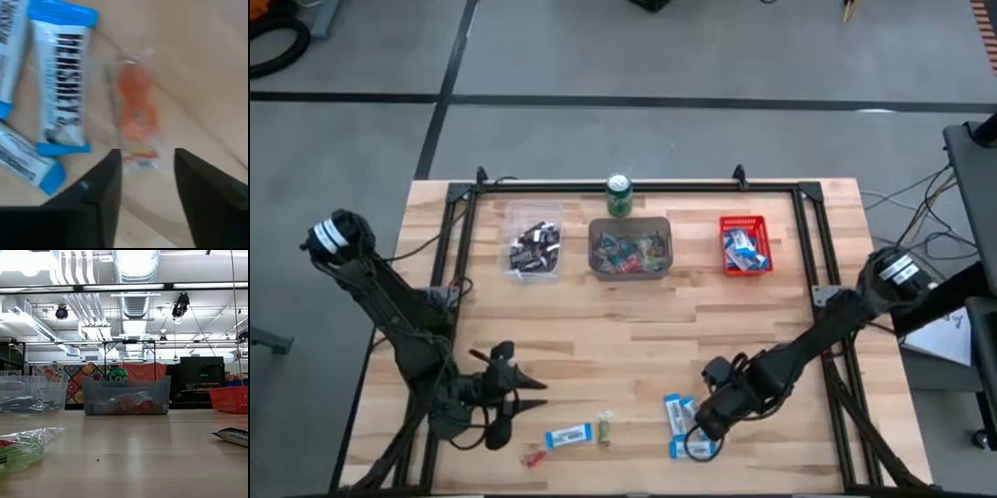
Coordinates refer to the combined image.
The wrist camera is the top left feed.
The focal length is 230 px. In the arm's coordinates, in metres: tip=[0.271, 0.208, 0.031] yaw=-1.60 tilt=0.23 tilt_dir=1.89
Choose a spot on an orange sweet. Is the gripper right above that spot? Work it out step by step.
Orange sweet: at (137, 109)
Where the gripper would land: (161, 130)
Error right in the picture ≈ -0.014 m
Error up in the picture ≈ 0.014 m
Picture right, in the arm's axes = (cos(yaw), sin(yaw)) = (cos(-1.60), sin(-1.60)) = (-0.029, -1.000)
Picture up, in the arm's axes = (-sin(yaw), cos(yaw)) = (1.000, -0.029)
Move = error right * picture right + error up * picture up = -0.014 * (-0.029, -1.000) + 0.014 * (1.000, -0.029) = (0.014, 0.014) m
Goal = tip + move = (0.271, 0.208) + (0.014, 0.014) = (0.285, 0.222) m
Length of the move = sqrt(0.014^2 + 0.014^2) = 0.01980 m
Lined up (within 0.02 m)? 0.01980 < 0.02, so yes
